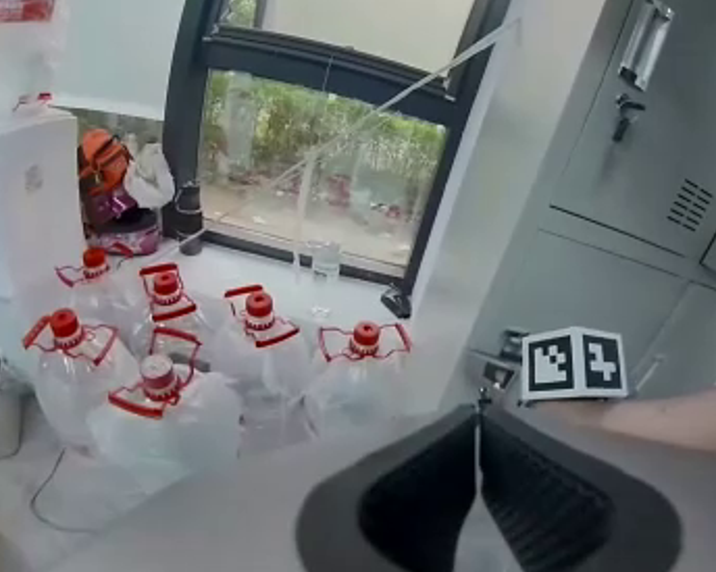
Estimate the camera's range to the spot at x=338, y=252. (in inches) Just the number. 36.6
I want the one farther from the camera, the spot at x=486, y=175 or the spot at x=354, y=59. spot at x=354, y=59
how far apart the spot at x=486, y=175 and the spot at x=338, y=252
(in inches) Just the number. 20.6
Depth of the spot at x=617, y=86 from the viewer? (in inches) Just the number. 8.3
